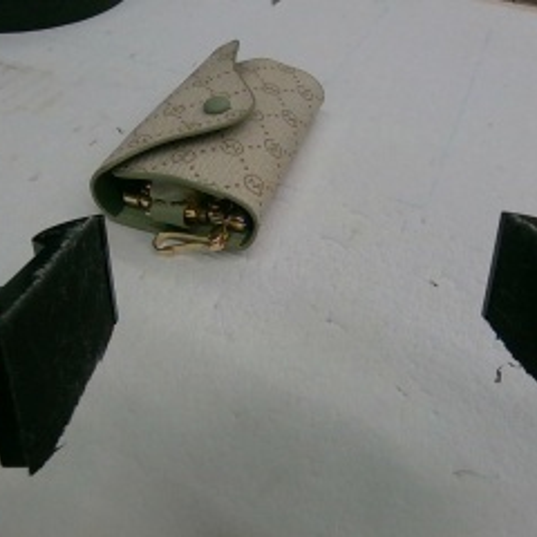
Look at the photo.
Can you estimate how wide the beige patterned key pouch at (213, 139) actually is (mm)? The beige patterned key pouch at (213, 139): about 58 millimetres.
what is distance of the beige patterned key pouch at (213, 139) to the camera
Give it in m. It's roughly 0.178 metres from the lens.
